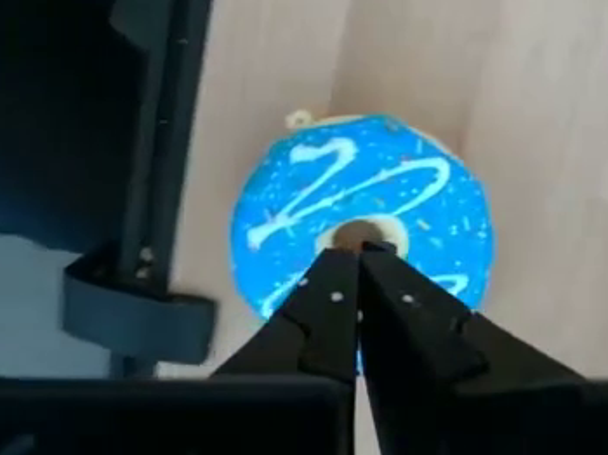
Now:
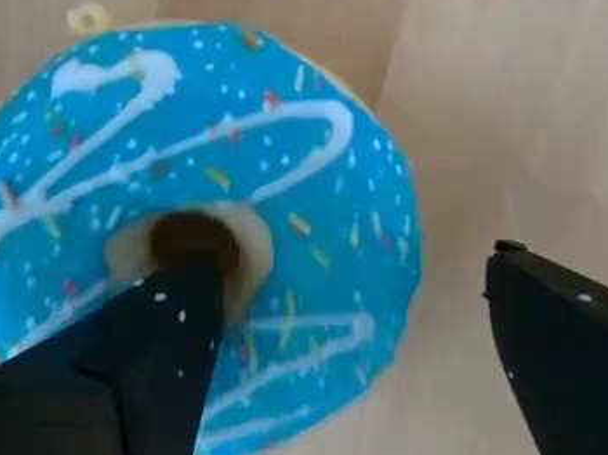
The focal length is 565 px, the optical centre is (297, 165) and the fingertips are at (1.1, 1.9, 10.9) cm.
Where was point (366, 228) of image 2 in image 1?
[461, 225]
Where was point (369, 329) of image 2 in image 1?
[465, 282]
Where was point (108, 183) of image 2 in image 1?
[321, 207]
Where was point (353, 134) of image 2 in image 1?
[450, 175]
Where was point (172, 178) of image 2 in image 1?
[354, 203]
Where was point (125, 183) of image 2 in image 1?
[330, 207]
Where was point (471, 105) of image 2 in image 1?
[521, 147]
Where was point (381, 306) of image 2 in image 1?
[472, 269]
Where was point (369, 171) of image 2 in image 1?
[460, 194]
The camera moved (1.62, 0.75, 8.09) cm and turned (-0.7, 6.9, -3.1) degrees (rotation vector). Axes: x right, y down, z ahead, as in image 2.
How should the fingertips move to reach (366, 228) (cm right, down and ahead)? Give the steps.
In image 1: (461, 225)
Lens distortion: small, but the point shifts too little to triangulate reliably
Depth ≈ 9.3 cm
Right of the camera = (x - centre x) × depth / focal length = (366 - 297) × 9.3 / 565 = 1.1 cm
Down from the camera = (y - centre y) × depth / focal length = (228 - 165) × 9.3 / 565 = 1.0 cm
Offset = (right, down, depth) - fingertips = (1.1, 1.0, 9.3) - (1.1, 1.9, 10.9) = (0.0, -0.9, -1.6) cm
Between the fingers? maybe
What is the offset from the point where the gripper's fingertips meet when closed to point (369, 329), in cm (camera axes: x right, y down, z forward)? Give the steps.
In image 1: (465, 282)
Lens distortion: small
Without the rotation = (465, 282) rotated by (0.7, -6.9, 3.1) degrees = (387, 279)
Shift in y = 279 - 329 = -50 px
Pixels from centre = 279 - 165 = 114 px
Depth = (focal length × move down - pixels from centre × move ahead) / shift = (565 × 0.75 - 114 × 8.09) / (-50) = (423.75 - 922.26) / (-50) = -498.51 / (-50) = 10.0 cm
Right of the camera = (x - centre x) × depth / focal length = (369 - 297) × 10.0 / 565 = 1.3 cm
Down from the camera = (y - centre y) × depth / focal length = (329 - 165) × 10.0 / 565 = 2.9 cm
Offset = (right, down, depth) - fingertips = (1.3, 2.9, 10.0) - (1.1, 1.9, 10.9) = (0.2, 1.0, -0.9) cm
Between the fingers? yes
